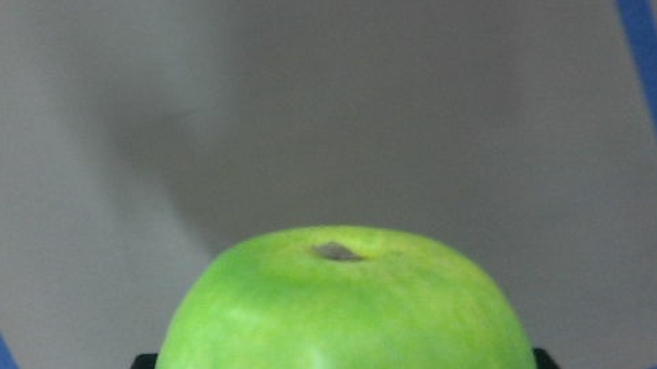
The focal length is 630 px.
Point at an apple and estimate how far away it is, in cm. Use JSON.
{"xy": [331, 347], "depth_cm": 12.6}
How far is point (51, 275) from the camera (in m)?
0.22
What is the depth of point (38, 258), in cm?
21.6
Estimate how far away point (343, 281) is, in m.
0.14
